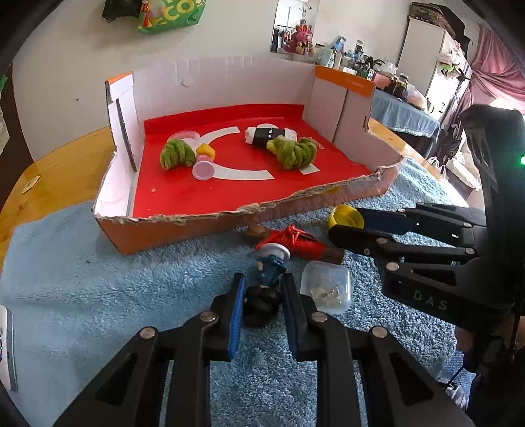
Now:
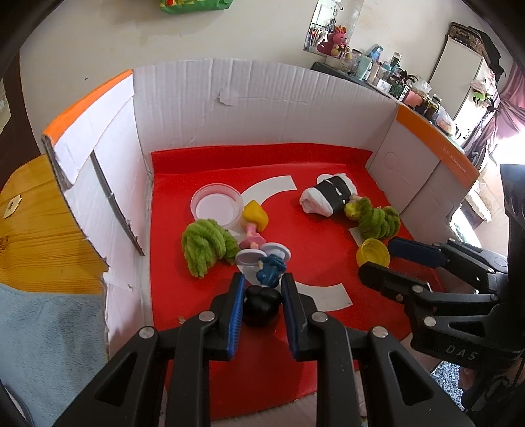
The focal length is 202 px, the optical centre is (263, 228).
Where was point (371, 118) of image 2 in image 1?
[293, 79]
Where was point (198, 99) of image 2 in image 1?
[170, 85]
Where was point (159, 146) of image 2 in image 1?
[149, 116]
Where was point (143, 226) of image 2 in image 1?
[137, 157]
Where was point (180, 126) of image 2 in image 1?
[161, 102]
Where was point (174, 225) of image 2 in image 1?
[157, 155]
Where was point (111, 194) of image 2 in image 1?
[123, 124]
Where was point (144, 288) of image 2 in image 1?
[133, 185]
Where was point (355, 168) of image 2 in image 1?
[291, 118]
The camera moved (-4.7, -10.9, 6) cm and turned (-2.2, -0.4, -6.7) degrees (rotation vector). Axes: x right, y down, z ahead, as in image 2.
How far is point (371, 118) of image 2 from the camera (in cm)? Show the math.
Same point in image 1: (293, 79)
Lens distortion: too large to triangulate
Estimated depth ≈ 18.1 cm
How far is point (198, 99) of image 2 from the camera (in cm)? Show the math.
Same point in image 1: (170, 85)
Lens distortion: too large to triangulate
Estimated depth ≈ 13.1 cm
